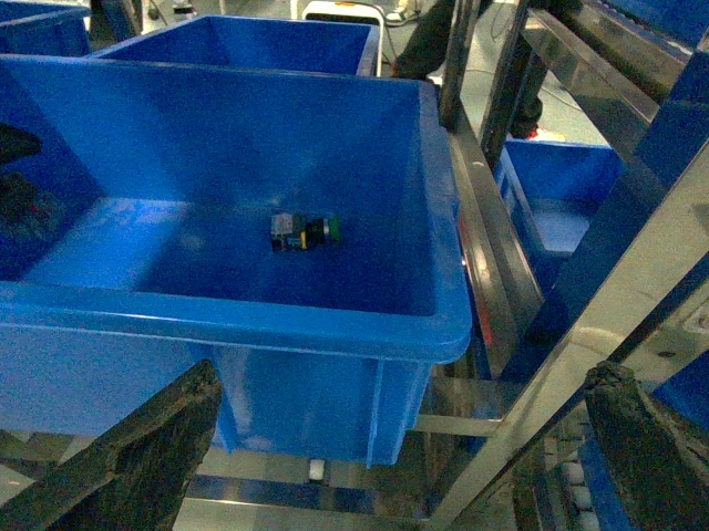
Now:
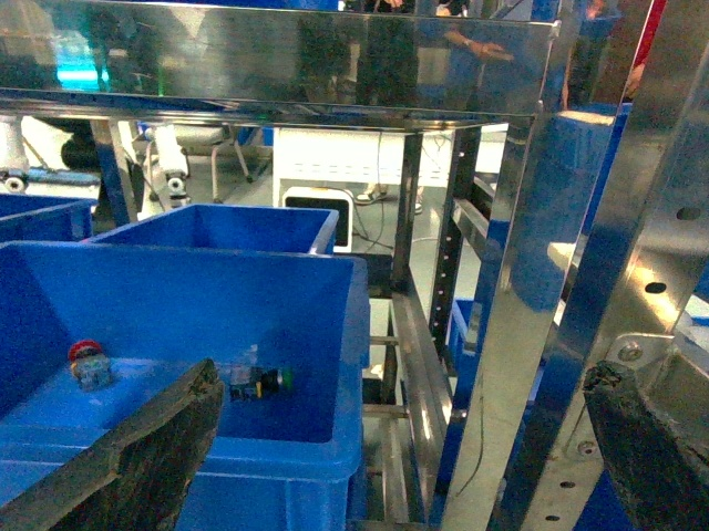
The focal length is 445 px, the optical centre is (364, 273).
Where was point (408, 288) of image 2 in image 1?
[457, 124]
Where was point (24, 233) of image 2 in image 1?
[11, 47]
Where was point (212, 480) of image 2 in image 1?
[285, 352]
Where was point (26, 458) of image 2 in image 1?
[62, 324]
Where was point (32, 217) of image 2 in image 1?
[16, 27]
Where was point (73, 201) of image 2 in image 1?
[61, 10]
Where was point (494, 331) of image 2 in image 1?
[690, 177]
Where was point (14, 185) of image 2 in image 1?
out of view
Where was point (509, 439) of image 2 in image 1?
[640, 313]
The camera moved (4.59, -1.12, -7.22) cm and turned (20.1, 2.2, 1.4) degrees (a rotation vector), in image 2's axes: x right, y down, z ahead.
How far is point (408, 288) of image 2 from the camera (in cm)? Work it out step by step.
Match in image 1: (457, 124)
Lens distortion: small
With the camera's turn undone = (457, 124) rotated by (-20.1, -2.2, -1.4) degrees = (433, 284)
Disparity in x = 433 - 408 = 25 px
Pixels from centre = 433 - 364 = 69 px
Depth = (focal length * move right - pixels from centre * move ahead) / disparity = (445 * 4.59 - 69 * (-7.22)) / 25 = (2042.55 - (-498.18)) / 25 = 2540.73 / 25 = 101.6 cm
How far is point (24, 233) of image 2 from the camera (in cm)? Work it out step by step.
Match in image 1: (11, 47)
Lens distortion: small
With the camera's turn undone = (11, 47) rotated by (-20.1, -2.2, -1.4) degrees = (17, 224)
Disparity in y = 224 - 233 = -9 px, too small to triangulate
Estimated depth ~ 83.4 cm
